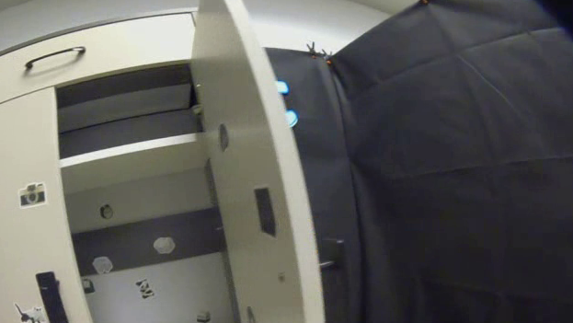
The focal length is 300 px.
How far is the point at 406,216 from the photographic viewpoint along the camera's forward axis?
0.96 metres

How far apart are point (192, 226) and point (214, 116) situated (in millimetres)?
397

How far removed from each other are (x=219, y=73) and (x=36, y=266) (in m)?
0.43

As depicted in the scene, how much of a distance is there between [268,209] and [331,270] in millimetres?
825

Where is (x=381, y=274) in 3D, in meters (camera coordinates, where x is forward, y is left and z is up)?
(0.999, -0.379, -0.445)

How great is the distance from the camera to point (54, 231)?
13.59 inches

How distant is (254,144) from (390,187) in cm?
89.1

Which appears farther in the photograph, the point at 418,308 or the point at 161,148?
the point at 418,308

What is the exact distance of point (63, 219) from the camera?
35.8cm

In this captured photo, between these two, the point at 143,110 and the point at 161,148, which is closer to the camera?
the point at 161,148

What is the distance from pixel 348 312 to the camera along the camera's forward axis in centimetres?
93.8

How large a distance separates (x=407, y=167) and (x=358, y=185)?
0.742 feet

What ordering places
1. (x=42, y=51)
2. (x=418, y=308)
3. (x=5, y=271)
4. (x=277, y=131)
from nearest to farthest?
(x=277, y=131), (x=5, y=271), (x=42, y=51), (x=418, y=308)

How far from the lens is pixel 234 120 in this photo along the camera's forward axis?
286 millimetres

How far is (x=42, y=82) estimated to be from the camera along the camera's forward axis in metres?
0.40

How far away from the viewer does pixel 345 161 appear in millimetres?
1109

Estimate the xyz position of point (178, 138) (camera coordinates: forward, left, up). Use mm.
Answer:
(464, 172, 48)

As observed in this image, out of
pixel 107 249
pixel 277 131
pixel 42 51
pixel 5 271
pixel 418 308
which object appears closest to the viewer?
pixel 277 131

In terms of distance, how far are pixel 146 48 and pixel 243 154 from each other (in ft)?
1.29

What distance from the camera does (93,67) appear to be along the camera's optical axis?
0.45 metres

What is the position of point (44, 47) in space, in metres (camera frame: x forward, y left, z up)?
(0.417, 0.448, 0.318)

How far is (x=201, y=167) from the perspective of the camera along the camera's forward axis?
2.245ft

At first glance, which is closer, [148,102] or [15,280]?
[15,280]
